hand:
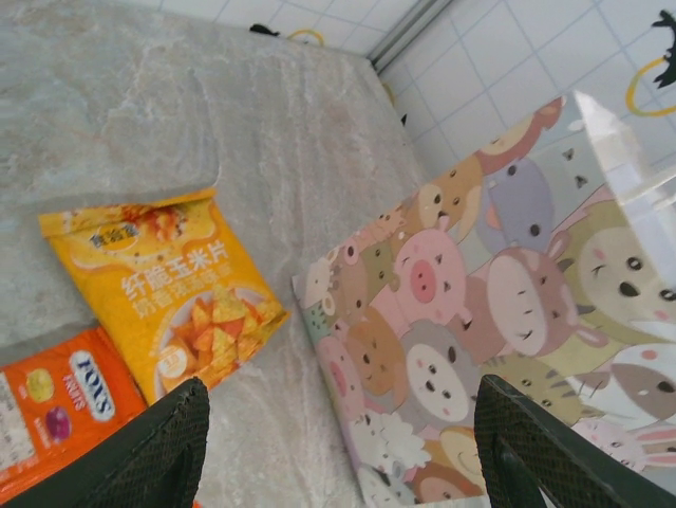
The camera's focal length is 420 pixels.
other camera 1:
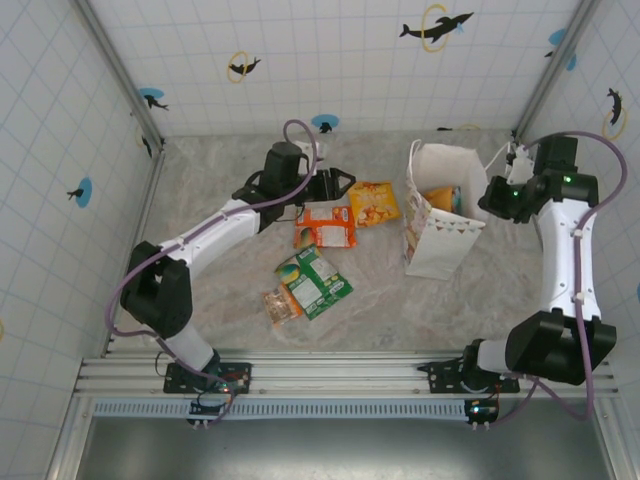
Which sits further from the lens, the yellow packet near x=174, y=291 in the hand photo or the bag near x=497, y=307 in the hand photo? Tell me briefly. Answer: The yellow packet, I'd say.
